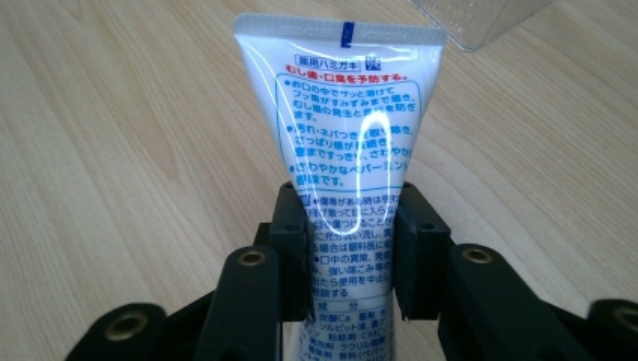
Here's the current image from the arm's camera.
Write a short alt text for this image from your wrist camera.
A white tube with blue Japanese text is held between two black gripper fingers above a wood-grain surface.
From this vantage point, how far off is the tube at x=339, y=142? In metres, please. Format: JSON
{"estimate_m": 0.082}
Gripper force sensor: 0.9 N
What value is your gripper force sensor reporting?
0.9 N
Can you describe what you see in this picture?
Your black gripper fingers are on either side of a shiny, printed white tube over a light wood-grain surface, with part of a clear plastic object at the top edge.
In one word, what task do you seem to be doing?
Grasping
